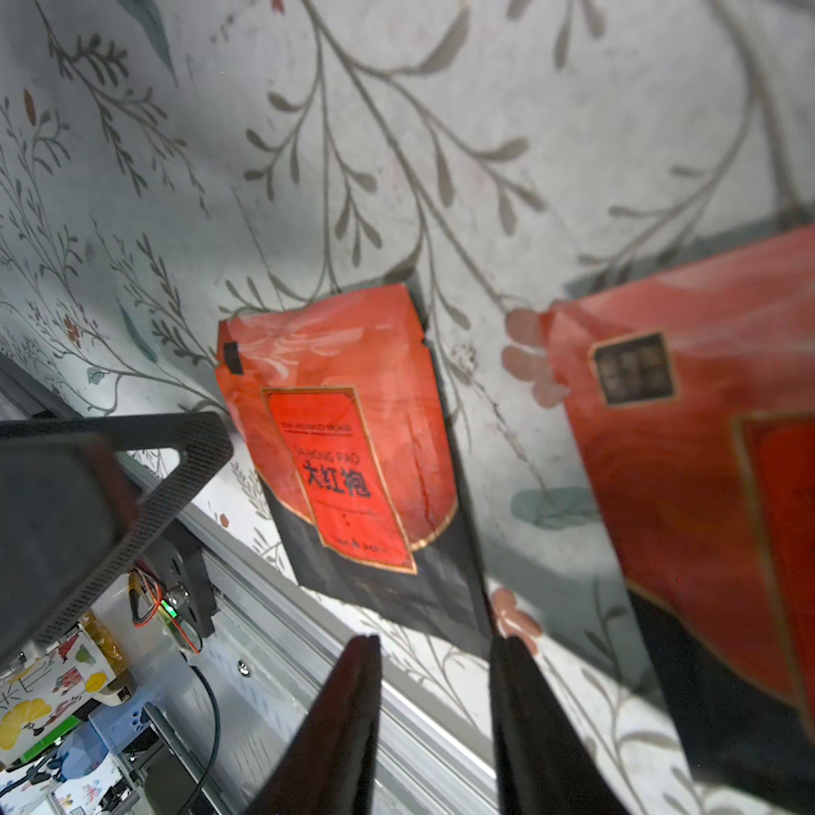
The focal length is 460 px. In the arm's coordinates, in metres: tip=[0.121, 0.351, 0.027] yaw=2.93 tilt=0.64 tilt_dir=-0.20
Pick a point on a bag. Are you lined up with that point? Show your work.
Bag: at (325, 375)
Spot straight below the gripper: (486, 600)
Gap right in the image ≈ -0.044 m
Gap up in the image ≈ 0.044 m
Image right, in the arm's axes = (cos(yaw), sin(yaw)) = (cos(2.93), sin(2.93)) = (-0.978, 0.210)
Image up, in the arm's axes = (-sin(yaw), cos(yaw)) = (-0.210, -0.978)
Move = gap right × image right + gap up × image up = -0.044 × (-0.978, 0.210) + 0.044 × (-0.210, -0.978) = (0.034, -0.052) m
Goal = tip + move = (0.121, 0.351) + (0.034, -0.052) = (0.155, 0.299) m
Length of the move = √(0.034² + (-0.052)²) = 0.062 m
Lined up (within 0.02 m)? 0.062 ≥ 0.02, so no
